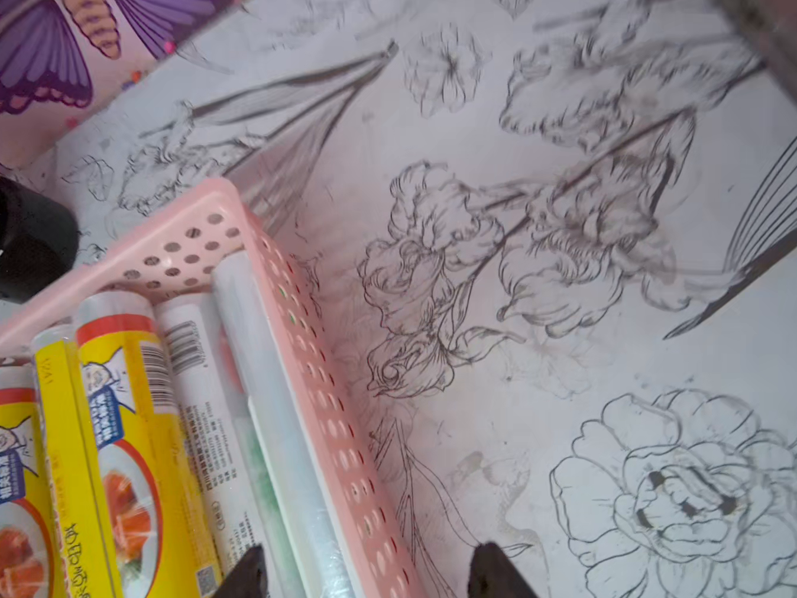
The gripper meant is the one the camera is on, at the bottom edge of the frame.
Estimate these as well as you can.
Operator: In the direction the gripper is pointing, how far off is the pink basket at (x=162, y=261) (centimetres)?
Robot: about 16.2 centimetres
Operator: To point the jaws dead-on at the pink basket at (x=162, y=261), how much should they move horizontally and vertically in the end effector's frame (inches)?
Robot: 4.8 inches to the left, then 0.9 inches up
